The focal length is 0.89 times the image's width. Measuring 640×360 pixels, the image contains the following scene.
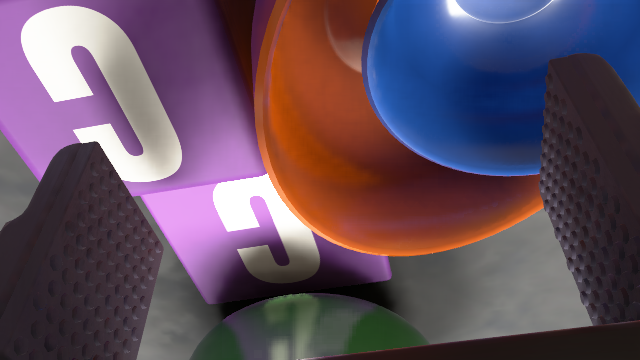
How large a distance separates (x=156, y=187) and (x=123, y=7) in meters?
0.054

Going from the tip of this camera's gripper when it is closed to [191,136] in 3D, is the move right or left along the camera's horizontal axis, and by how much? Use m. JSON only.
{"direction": "left", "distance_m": 0.035}

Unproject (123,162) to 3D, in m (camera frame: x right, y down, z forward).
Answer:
(-0.052, -0.005, 0.152)

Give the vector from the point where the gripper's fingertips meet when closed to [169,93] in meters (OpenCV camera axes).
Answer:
(-0.038, -0.018, 0.006)

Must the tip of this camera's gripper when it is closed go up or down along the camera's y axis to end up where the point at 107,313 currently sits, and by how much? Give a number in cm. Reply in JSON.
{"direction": "down", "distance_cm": 3.1}

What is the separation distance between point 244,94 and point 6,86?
2.21 inches

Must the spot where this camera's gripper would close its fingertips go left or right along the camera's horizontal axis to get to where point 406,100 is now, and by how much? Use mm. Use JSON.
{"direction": "right", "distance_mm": 23}

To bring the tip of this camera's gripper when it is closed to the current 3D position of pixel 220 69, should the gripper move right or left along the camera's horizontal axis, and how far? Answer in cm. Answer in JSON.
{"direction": "left", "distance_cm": 2.5}

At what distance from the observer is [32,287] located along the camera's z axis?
0.097 metres

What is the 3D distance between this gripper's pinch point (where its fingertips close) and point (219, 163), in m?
0.036

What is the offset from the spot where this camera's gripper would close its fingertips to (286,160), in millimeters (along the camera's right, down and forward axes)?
(-10, -2, 16)

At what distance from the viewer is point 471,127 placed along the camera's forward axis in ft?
0.567

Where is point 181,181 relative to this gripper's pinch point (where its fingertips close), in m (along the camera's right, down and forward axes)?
(-0.040, 0.003, 0.026)

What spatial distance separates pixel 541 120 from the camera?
6.70 inches

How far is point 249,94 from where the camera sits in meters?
0.142

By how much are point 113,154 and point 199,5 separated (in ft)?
0.166

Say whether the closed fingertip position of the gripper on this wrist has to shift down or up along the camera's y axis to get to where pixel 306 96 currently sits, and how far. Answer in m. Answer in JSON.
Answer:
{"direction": "up", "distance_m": 0.022}

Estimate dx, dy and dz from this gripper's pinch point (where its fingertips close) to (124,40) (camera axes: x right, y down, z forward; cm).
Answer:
(-4.5, -2.8, -0.4)

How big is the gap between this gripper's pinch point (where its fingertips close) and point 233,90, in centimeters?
3.0

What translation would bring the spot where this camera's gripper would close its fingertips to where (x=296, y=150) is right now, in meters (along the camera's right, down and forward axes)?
(-0.008, -0.005, 0.030)
